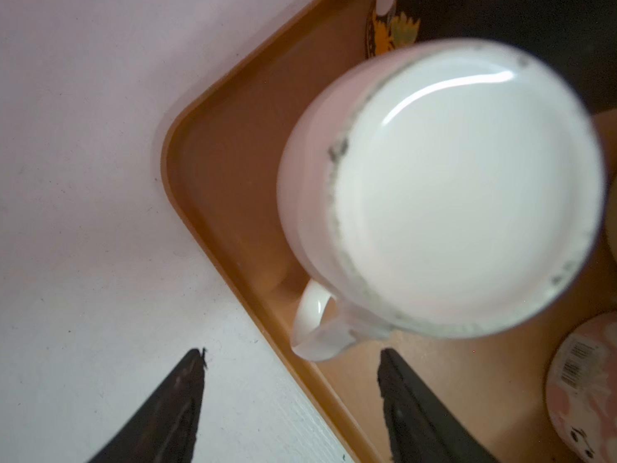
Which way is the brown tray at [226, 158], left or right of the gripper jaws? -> left
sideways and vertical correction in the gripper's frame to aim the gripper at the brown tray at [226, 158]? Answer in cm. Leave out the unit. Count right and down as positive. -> [-3.4, -4.2]
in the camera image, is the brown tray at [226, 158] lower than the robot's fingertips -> no
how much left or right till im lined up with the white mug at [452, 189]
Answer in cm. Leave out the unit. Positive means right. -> 3.2
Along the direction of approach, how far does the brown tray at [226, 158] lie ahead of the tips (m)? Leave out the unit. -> 0.090
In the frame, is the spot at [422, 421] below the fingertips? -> yes
